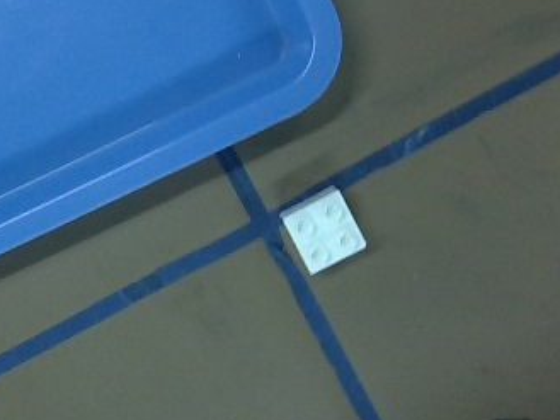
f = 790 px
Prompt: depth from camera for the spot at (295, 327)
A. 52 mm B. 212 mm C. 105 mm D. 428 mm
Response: D. 428 mm

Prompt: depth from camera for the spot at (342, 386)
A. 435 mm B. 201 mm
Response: A. 435 mm

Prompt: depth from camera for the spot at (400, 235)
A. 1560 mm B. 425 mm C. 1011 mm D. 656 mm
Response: B. 425 mm

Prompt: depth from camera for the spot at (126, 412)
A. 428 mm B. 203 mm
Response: A. 428 mm

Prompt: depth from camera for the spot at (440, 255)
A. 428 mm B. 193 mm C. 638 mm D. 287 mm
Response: A. 428 mm

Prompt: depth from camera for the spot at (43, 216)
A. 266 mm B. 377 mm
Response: B. 377 mm

